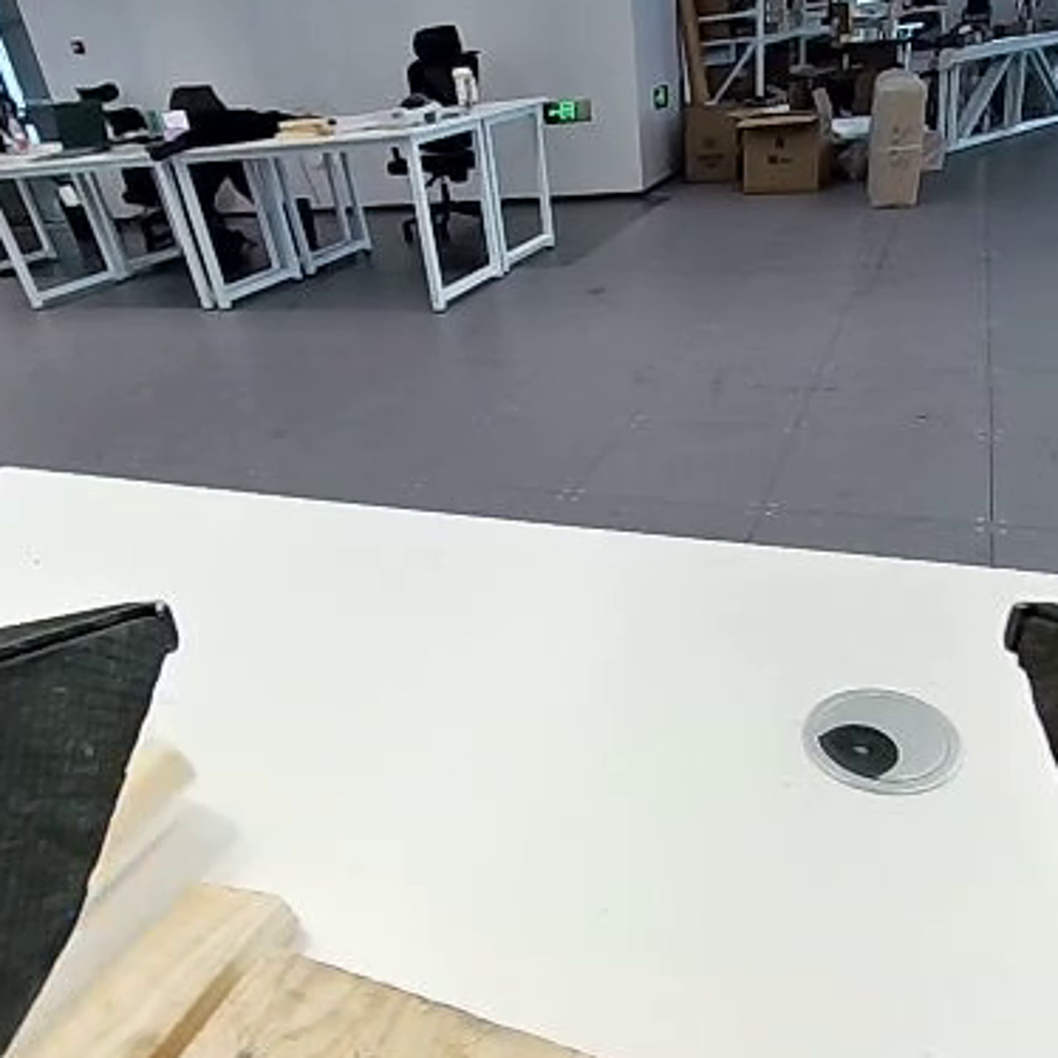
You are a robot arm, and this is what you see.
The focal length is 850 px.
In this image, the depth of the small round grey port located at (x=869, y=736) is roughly 34.0 centimetres.
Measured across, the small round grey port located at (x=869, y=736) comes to 5.6 centimetres.
